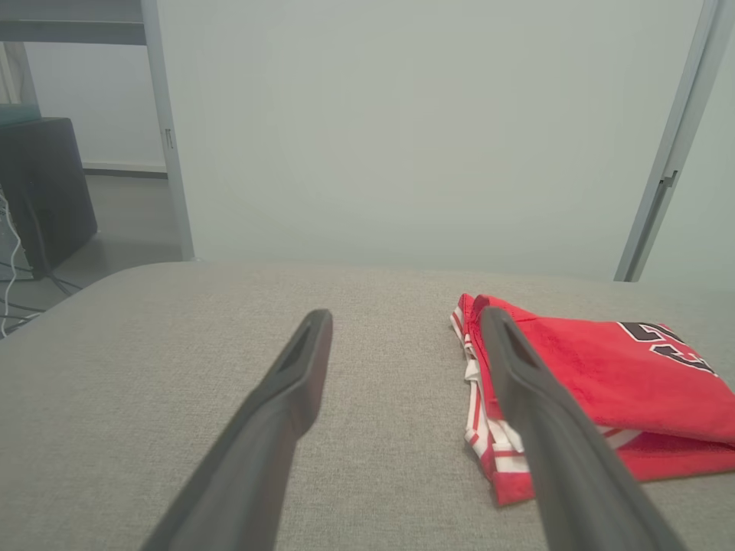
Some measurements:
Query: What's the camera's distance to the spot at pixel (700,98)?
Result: 0.64m
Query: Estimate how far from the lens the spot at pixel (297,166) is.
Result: 0.73m
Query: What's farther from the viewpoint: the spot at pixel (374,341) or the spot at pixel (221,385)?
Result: the spot at pixel (374,341)
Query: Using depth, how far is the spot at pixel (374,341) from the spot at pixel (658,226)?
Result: 0.76m
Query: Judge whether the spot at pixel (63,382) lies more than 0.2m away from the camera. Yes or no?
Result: yes
